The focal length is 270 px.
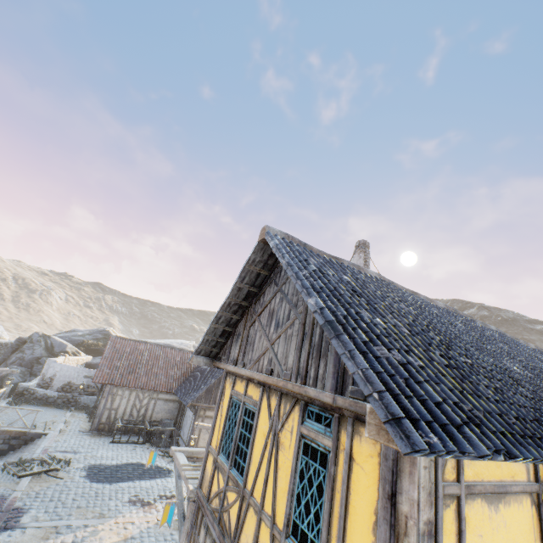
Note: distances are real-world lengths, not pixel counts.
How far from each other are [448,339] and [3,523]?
1384cm

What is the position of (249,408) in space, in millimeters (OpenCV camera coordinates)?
(-482, 2939, 5824)

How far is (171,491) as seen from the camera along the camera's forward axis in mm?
12398

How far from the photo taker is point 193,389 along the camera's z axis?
717 inches

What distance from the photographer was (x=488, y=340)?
6.82 metres

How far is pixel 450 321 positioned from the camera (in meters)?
6.65

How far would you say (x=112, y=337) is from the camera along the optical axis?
21.4 m

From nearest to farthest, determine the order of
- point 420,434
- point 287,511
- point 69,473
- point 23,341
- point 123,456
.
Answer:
point 420,434 < point 287,511 < point 69,473 < point 123,456 < point 23,341

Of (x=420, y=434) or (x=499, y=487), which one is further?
(x=499, y=487)

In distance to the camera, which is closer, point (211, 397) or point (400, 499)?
point (400, 499)

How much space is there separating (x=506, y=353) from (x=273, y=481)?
6.22 m

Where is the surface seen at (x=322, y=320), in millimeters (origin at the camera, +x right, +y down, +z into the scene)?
(589, 560, 3117)

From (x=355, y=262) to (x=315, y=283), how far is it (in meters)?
8.44

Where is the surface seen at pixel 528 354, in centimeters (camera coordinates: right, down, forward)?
(784, 253, 830)

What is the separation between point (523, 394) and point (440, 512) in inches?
105

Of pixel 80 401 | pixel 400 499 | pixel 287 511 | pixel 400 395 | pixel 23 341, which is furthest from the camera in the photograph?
pixel 23 341

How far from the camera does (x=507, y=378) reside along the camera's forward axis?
4.48m

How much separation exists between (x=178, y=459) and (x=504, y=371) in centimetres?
916

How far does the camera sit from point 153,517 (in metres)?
10.3

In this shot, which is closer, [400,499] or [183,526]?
[400,499]

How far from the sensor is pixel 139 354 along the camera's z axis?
21328mm

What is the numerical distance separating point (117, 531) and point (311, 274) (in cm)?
1160

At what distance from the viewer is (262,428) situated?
16.8 feet
